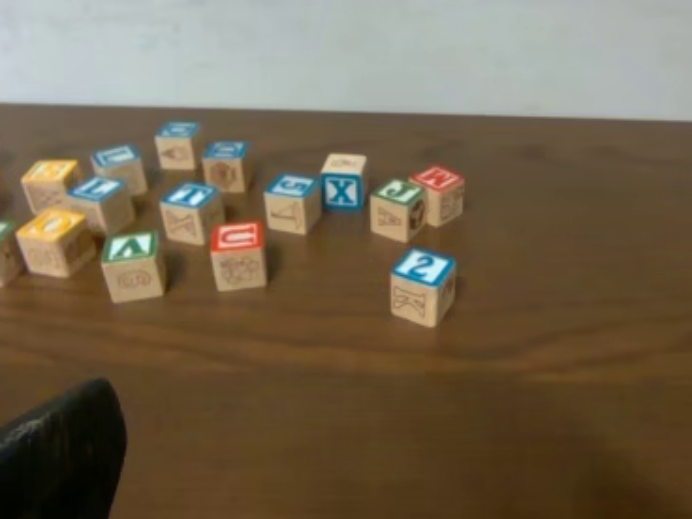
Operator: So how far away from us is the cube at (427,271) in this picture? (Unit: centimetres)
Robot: 34.7cm
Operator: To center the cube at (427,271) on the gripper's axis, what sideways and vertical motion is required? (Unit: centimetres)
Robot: 0.4cm to the right, then 10.7cm down
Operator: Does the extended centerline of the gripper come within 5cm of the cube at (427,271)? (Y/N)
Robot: N
